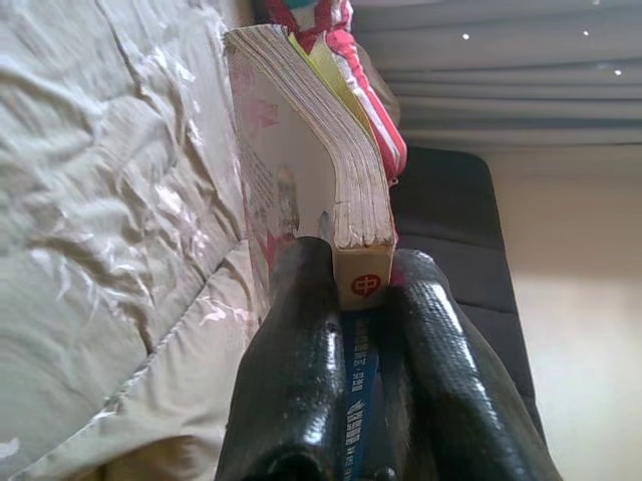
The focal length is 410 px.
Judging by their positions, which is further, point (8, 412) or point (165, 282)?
point (165, 282)

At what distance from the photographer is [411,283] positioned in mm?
72

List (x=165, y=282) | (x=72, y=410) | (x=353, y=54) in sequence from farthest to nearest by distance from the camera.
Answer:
1. (x=353, y=54)
2. (x=165, y=282)
3. (x=72, y=410)

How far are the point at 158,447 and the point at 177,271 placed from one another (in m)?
0.29

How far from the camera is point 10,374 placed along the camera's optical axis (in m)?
0.37

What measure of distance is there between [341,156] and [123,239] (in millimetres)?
514

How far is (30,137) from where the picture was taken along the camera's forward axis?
386mm

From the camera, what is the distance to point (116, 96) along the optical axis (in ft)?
1.68

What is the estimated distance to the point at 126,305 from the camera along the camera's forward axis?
531 mm

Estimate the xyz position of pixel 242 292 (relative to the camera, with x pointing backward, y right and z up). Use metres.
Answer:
(-0.749, -0.149, -0.094)

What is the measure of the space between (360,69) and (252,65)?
99.1cm

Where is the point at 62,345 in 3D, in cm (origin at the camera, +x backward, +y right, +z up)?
(-42.9, -28.1, -11.2)

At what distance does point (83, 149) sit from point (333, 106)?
17.97 inches

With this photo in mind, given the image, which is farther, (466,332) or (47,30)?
(47,30)

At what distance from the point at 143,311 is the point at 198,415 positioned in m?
0.17

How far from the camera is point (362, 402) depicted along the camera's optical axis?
9.5cm

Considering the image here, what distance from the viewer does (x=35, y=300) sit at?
1.296ft

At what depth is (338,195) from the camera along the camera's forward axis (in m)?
0.08

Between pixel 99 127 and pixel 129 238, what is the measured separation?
0.15 metres

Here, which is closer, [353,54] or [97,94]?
[97,94]

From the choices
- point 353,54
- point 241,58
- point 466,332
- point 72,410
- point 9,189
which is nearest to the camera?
point 466,332

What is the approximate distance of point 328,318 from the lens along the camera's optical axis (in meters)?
0.07

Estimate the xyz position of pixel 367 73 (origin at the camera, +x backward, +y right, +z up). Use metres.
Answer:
(-1.143, 0.131, 0.485)
